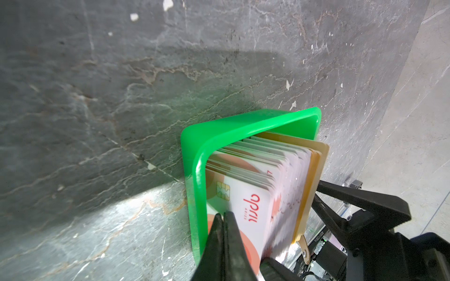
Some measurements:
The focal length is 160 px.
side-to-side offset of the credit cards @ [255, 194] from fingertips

0.7 in to the right.

